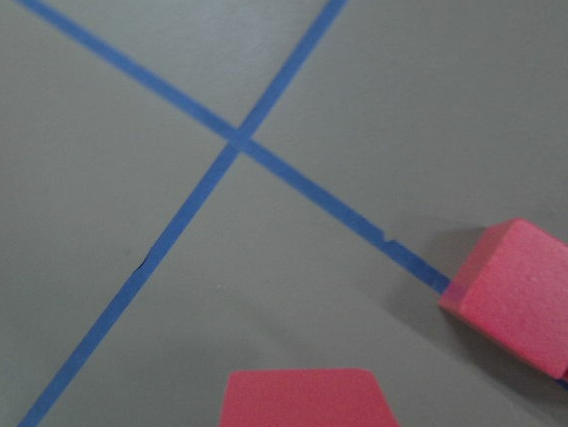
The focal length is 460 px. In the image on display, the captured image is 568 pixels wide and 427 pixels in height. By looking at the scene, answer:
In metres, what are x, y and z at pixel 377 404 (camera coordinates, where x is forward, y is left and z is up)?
(0.142, -0.029, -0.059)

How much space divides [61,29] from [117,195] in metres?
0.116

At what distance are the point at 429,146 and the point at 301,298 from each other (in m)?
0.109

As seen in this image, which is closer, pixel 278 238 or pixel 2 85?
pixel 278 238

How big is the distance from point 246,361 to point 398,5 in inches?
8.65

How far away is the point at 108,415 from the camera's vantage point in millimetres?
268

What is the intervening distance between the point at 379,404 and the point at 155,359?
0.165 m

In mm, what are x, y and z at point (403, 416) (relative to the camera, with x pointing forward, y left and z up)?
(245, -63, -108)

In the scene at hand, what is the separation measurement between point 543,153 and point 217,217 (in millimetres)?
181

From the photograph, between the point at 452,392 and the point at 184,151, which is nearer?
the point at 452,392

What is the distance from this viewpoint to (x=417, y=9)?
0.853ft

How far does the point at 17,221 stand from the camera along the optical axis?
0.934 ft

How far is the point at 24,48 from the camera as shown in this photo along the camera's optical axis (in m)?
0.293

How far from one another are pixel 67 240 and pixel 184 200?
3.09 inches

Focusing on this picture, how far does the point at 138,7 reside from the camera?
11.21 inches

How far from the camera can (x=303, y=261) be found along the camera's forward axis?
10.20 inches

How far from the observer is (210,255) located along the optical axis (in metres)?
0.266

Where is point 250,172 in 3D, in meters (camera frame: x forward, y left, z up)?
(0.267, 0.020, 0.024)

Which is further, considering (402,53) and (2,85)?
(2,85)

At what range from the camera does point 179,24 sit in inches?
11.03

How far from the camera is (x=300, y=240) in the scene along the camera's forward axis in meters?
0.260
